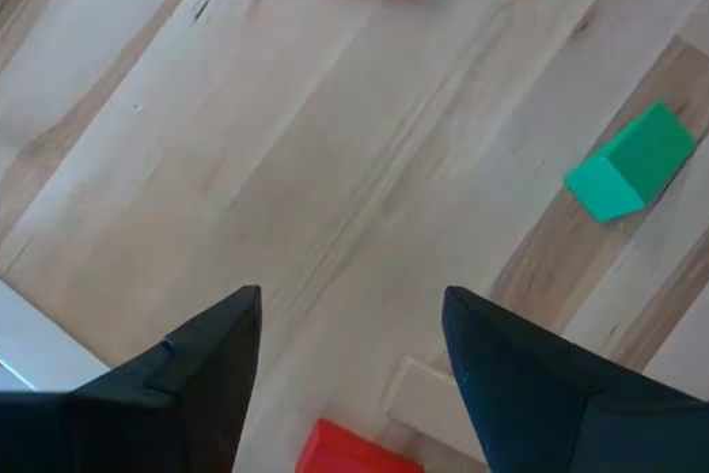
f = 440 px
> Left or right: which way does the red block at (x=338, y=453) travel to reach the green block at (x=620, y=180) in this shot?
right
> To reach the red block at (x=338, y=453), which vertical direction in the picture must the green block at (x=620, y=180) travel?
down
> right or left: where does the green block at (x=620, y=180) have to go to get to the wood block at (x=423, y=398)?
left
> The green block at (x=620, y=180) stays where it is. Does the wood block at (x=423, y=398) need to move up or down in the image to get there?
up
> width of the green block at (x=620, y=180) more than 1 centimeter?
yes
